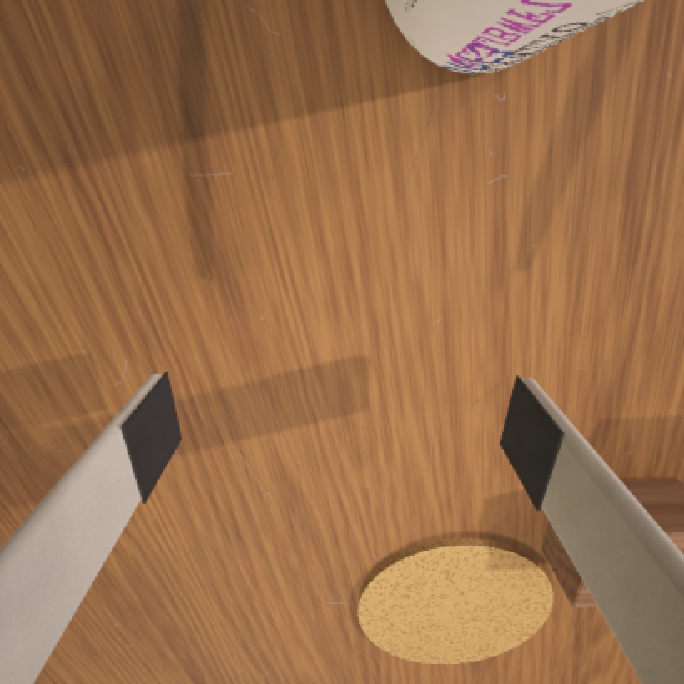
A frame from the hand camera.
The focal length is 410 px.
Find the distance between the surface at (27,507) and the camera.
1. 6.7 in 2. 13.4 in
1. 6.7 in
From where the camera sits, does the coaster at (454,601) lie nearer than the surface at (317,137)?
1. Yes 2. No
2. No
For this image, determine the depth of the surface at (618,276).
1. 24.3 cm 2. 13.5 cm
2. 13.5 cm
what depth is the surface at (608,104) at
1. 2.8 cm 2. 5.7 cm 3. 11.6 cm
3. 11.6 cm
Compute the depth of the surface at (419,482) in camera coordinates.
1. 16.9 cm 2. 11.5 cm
1. 16.9 cm
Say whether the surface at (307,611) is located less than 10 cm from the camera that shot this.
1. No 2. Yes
1. No
